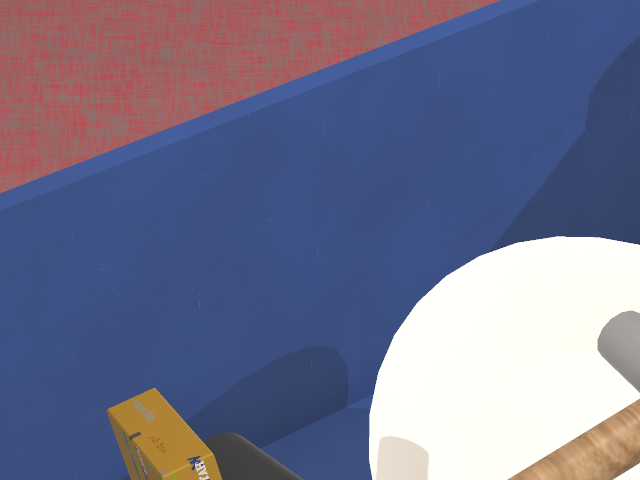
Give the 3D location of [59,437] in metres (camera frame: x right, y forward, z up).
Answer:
(-0.126, 1.186, -0.095)

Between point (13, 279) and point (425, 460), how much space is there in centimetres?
22.0

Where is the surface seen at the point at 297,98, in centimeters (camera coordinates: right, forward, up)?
(-1.1, 117.3, 6.8)

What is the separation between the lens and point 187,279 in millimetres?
1188

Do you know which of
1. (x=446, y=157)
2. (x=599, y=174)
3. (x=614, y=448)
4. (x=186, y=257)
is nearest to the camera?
(x=614, y=448)

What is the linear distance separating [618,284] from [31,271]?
318mm

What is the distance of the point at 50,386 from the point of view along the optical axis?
1.16 meters

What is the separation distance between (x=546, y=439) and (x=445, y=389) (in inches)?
2.27

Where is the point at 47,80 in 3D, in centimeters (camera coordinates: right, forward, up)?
(-30.4, 273.6, 17.8)

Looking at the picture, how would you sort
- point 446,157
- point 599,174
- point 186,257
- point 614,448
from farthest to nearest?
point 599,174 > point 446,157 > point 186,257 > point 614,448

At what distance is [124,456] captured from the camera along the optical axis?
3.769 ft

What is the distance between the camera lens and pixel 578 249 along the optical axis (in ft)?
4.12

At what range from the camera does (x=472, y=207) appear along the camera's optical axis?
1.30 m

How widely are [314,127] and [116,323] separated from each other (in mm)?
135

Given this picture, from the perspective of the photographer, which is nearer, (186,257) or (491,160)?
(186,257)

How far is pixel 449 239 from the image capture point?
1.31 metres

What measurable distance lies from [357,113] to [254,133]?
0.07m

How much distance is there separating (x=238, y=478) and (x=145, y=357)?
0.08m

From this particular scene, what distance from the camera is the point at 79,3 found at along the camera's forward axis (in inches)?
113.07

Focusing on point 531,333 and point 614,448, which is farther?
point 531,333

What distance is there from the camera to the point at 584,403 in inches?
48.52

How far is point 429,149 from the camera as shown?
4.125 ft
